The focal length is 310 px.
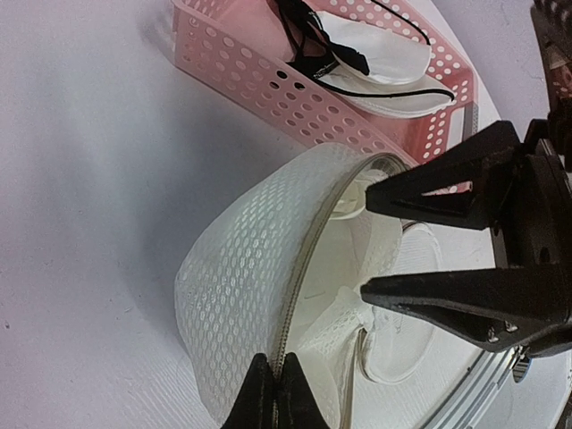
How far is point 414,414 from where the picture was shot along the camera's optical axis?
0.28 m

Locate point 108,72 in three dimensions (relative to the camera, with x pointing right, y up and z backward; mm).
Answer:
(-147, 119, -218)

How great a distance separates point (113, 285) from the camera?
0.20 meters

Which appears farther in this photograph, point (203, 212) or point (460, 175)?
point (203, 212)

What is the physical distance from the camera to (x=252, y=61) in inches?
7.70

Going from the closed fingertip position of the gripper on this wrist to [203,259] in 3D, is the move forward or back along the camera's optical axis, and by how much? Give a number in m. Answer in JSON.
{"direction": "forward", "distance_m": 0.032}

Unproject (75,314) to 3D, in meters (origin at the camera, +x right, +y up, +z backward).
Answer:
(-0.148, -0.076, -0.180)

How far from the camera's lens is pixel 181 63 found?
23.3cm

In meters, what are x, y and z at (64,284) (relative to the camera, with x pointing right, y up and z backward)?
(-0.157, -0.055, -0.181)

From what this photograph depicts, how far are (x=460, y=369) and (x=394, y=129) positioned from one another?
0.32m

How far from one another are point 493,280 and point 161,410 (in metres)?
0.23

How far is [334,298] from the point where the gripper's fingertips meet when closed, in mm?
85

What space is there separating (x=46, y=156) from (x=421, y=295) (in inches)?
10.27

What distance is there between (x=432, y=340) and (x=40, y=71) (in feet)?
1.59

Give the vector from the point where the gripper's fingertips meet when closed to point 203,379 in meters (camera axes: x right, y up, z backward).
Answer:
(-0.032, -0.023, -0.026)

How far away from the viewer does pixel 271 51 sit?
0.28 m

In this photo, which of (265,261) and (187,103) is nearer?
(265,261)

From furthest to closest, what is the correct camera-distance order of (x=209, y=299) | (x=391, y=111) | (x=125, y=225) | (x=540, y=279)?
(x=391, y=111) → (x=125, y=225) → (x=209, y=299) → (x=540, y=279)

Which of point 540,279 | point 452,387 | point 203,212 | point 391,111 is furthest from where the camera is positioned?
point 452,387

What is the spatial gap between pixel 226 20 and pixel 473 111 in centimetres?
27.9

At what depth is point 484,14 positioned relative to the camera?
0.42m

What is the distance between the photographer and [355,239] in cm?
16.8

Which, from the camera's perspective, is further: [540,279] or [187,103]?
[187,103]

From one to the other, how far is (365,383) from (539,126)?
26.3cm

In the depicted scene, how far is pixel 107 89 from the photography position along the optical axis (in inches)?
8.51

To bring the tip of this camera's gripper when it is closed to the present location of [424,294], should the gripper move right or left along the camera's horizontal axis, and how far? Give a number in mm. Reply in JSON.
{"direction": "right", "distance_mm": 55}

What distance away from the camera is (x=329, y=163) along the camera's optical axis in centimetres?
12.5
